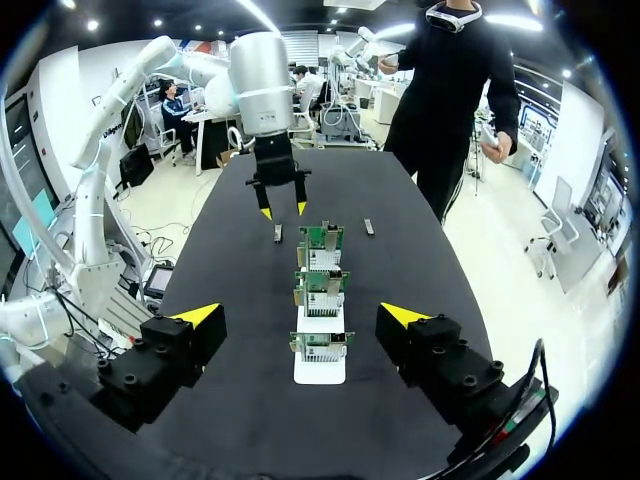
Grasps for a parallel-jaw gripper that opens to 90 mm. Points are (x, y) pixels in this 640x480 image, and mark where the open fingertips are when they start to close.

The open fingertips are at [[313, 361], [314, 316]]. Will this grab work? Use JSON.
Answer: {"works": true}

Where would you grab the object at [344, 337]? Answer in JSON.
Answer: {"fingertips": [[314, 321], [348, 361]]}

